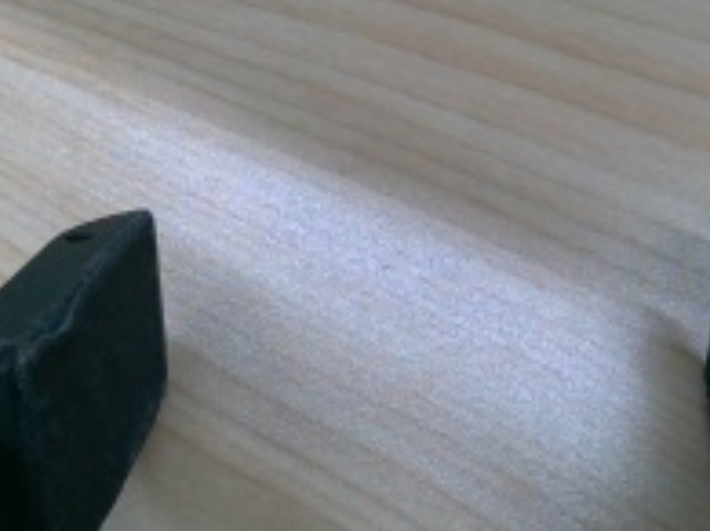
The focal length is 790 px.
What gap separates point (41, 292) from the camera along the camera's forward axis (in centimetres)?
7.2

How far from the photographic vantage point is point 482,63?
0.418ft

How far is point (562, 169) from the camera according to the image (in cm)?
11.9

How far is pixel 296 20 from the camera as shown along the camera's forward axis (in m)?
0.13

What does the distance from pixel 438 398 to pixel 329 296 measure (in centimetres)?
2.1

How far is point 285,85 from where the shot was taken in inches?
4.97

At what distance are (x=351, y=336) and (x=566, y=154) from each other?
0.144ft

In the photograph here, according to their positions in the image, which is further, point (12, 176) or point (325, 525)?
point (12, 176)

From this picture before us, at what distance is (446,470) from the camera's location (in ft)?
0.33

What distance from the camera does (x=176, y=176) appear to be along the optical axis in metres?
0.12

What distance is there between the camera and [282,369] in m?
0.11

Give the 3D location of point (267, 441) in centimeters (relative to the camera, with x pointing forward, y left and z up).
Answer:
(10.1, 1.1, -2.2)

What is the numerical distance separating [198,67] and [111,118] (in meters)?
0.02

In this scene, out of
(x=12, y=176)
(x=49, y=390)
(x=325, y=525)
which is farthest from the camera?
(x=12, y=176)

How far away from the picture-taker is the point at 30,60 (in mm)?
129

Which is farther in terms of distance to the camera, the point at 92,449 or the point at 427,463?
the point at 427,463

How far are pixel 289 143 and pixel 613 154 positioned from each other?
50mm

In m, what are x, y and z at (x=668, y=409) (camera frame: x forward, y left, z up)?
(0.102, -0.041, -0.019)

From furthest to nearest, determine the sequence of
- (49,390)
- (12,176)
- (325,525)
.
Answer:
1. (12,176)
2. (325,525)
3. (49,390)

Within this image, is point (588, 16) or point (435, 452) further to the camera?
point (588, 16)

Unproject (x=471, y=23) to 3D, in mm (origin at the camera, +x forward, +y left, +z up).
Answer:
(131, -20, 41)

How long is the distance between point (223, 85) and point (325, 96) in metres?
0.02

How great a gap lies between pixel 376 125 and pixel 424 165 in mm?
10
